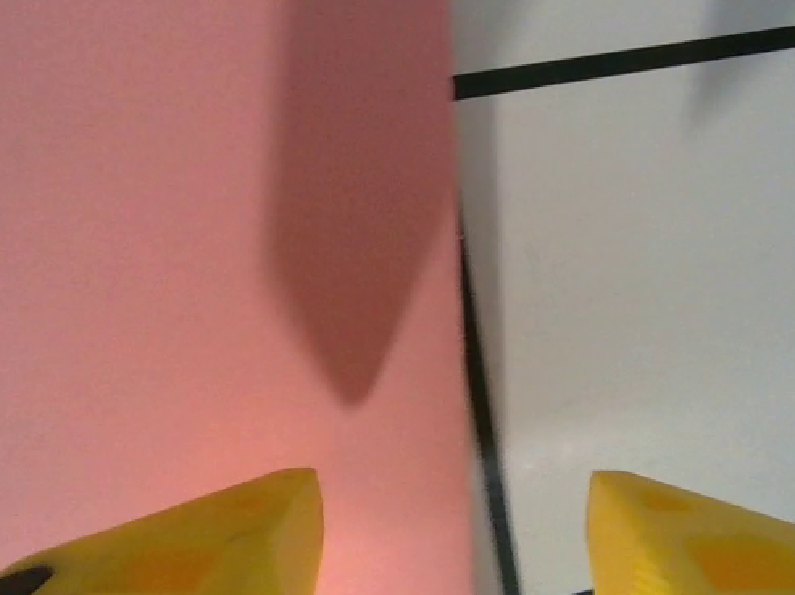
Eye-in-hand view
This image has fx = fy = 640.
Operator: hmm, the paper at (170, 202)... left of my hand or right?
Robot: Left
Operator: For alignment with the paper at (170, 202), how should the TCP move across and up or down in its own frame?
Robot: 43 millimetres left / 38 millimetres up
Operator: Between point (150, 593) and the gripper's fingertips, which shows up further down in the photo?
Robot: Point (150, 593)
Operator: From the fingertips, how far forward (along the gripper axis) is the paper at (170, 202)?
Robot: 23 millimetres
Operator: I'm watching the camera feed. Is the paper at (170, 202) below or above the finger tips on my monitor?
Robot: Above
